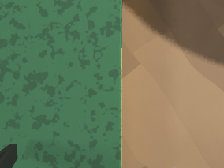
1. does the camera sit more than 5 centimetres from the sponge at x=45, y=77
yes
2. From the camera, how far is the spot at x=194, y=146? Spell it out.
fourteen centimetres
3. How far apart are the sponge at x=45, y=77 and the spot at x=152, y=95 in real space, point to point? Spell it out.
six centimetres
4. Can you tell if the spot at x=152, y=95 is closer to the camera than the spot at x=6, y=131?
no
